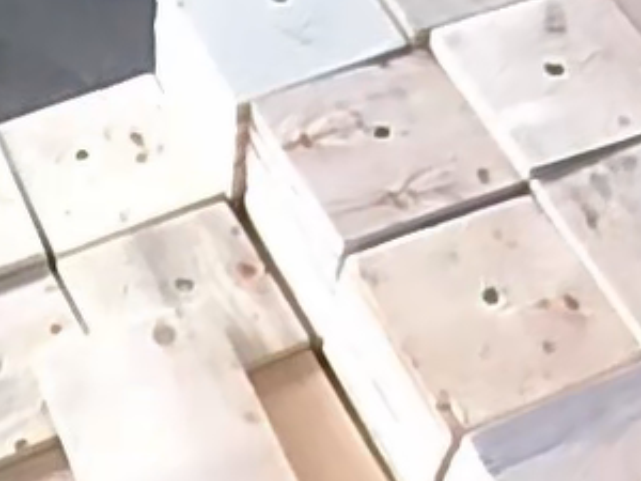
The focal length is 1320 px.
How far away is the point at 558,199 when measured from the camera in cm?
56.9

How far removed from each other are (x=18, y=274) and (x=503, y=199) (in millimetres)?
227

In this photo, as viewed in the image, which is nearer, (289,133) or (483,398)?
(483,398)

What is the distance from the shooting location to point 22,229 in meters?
0.630

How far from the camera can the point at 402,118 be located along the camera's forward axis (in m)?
0.595

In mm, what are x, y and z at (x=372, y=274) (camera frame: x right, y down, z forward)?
(21, 14, 539)

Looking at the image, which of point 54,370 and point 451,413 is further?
point 54,370

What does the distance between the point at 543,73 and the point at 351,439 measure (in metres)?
0.186

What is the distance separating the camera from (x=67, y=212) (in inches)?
25.09

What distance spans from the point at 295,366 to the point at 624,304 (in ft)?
0.492

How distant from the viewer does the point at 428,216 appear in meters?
0.561

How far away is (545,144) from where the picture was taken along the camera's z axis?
1.923ft

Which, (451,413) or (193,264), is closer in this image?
(451,413)

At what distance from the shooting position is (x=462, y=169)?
1.893 feet

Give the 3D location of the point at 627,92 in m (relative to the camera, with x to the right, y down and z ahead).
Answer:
(0.136, -0.065, 0.605)

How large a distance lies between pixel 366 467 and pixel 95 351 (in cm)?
13.2

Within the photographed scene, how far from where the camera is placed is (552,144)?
1.918 feet

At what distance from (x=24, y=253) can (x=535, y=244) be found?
239mm

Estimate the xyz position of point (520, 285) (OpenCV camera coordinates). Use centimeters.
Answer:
(8.1, 1.9, 54.6)

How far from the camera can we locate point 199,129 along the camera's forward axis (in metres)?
0.668
